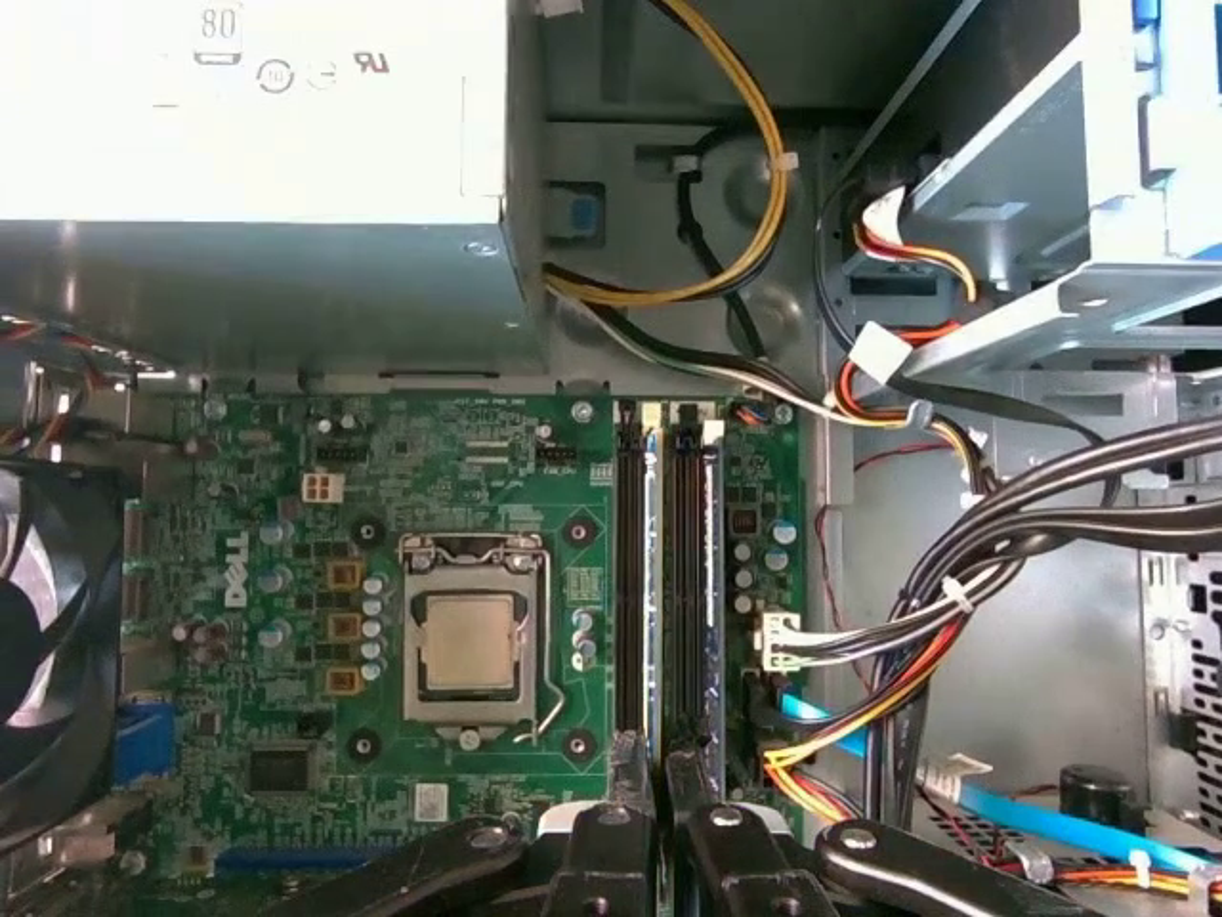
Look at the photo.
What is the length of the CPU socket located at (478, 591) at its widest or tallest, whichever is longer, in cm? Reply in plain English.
Measured along its longest side, the CPU socket located at (478, 591) is about 6.7 centimetres.
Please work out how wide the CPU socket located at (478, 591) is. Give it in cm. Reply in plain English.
The CPU socket located at (478, 591) measures 4.6 centimetres across.
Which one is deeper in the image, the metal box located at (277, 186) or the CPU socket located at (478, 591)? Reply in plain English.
Depth comparison of the CPU socket located at (478, 591) and the metal box located at (277, 186): the farther is the CPU socket.
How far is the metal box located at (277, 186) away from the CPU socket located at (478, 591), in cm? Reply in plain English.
Measured in 3D, the distance from the metal box located at (277, 186) to the CPU socket located at (478, 591) is 16.1 centimetres.
